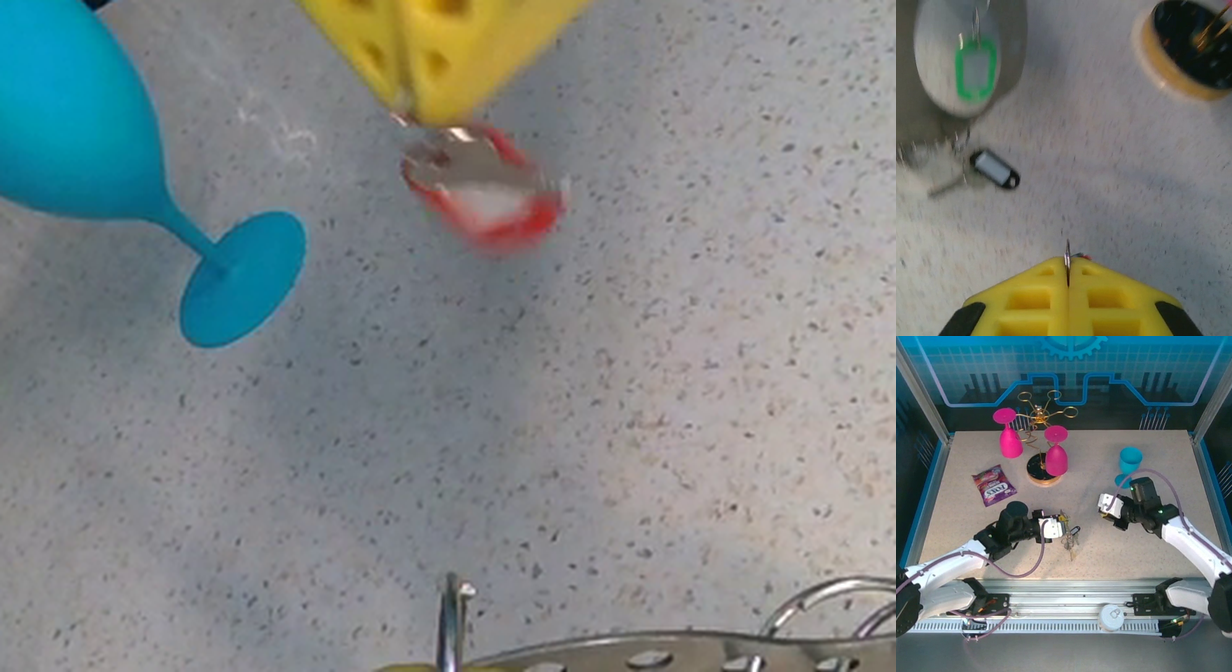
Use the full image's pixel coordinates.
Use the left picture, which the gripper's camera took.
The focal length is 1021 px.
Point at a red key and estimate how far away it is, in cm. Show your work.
Pixel: (484, 195)
Edges: (445, 219), (513, 146)
Size in the image = sqrt((513 - 445)^2 + (219 - 146)^2) = 100 px
True size: about 2.0 cm
Distance from the camera = focal length * true size / size in the image = 1021 * 2.0 / 100 = 20.4 cm
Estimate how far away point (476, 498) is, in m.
0.329
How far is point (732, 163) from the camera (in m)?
0.344
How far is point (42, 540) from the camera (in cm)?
45.5
